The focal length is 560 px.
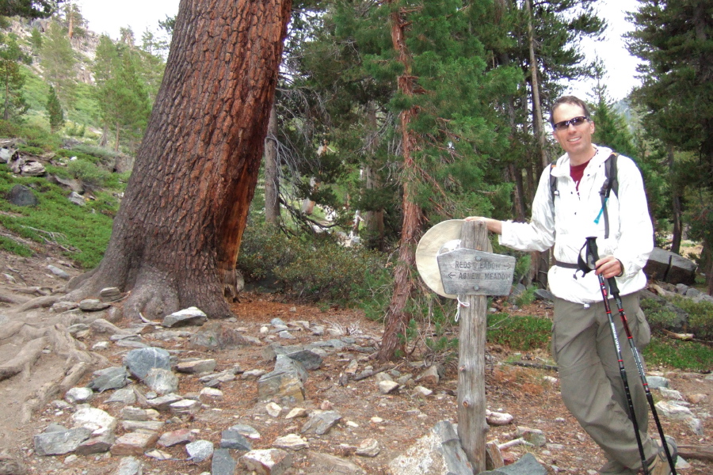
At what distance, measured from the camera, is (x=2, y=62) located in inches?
1193

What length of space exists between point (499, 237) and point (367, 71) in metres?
2.65

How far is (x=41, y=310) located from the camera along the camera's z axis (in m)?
6.17

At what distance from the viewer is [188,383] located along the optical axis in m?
4.52

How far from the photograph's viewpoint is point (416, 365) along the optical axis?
5.09m

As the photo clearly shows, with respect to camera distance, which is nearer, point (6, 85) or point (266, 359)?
point (266, 359)

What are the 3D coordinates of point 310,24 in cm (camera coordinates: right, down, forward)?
(-121, -557, 1461)

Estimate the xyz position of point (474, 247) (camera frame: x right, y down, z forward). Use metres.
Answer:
(0.69, 0.06, 3.28)

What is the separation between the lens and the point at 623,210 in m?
2.80

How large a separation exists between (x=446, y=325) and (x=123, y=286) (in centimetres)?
390

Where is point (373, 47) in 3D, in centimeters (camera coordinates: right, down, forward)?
(22, -241, 709)

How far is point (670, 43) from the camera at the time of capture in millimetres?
19250

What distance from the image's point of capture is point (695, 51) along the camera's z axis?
730 inches

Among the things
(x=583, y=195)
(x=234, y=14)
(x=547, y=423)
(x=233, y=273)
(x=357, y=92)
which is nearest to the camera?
(x=583, y=195)

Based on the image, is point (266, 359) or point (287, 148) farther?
point (287, 148)

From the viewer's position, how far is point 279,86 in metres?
14.8

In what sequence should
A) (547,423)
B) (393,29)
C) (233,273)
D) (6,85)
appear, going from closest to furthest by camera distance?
(547,423)
(393,29)
(233,273)
(6,85)

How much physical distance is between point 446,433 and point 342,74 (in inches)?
437

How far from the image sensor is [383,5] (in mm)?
5176

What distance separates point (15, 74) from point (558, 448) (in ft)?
120

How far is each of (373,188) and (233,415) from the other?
37.8ft

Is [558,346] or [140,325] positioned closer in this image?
[558,346]

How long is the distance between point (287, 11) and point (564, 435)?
18.1 ft
